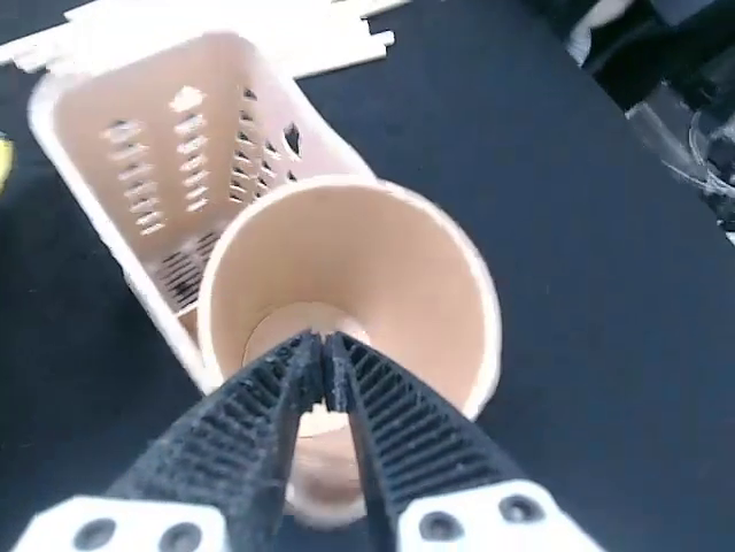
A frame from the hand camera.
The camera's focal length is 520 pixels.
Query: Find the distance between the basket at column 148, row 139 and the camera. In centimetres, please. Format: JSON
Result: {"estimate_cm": 22.4}
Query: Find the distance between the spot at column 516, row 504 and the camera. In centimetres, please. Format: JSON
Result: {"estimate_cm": 7.9}
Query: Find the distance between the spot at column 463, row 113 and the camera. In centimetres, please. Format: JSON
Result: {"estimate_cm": 38.8}
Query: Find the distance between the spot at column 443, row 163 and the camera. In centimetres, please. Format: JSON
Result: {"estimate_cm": 37.1}
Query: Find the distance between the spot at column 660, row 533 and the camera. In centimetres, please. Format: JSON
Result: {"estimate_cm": 33.6}
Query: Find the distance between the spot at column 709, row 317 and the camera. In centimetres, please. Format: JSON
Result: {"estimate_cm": 40.0}
